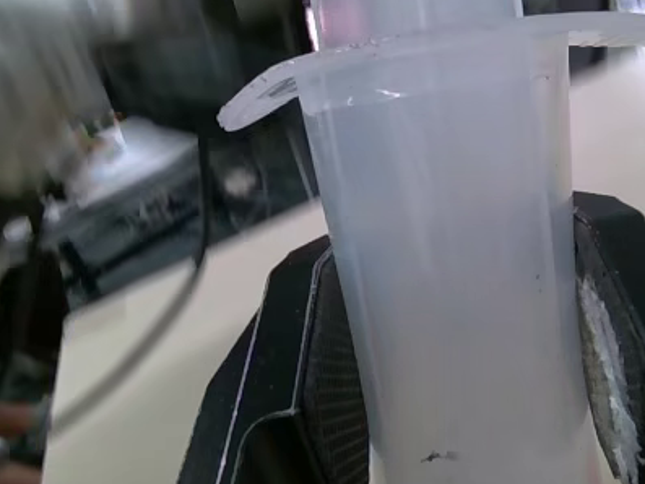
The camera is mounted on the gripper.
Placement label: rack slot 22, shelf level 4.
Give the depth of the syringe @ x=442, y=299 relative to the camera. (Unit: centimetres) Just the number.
7.8

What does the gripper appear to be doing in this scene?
It appears to be holding a translucent, flanged cylindrical object between its jaws.

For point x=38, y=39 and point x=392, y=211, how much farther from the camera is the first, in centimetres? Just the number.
15.3

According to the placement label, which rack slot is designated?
Rack slot 22.

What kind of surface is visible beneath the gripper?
A plain, pale cream-coloured surface is visible beneath the gripper.

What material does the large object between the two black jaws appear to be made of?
It appears to be made of translucent plastic.

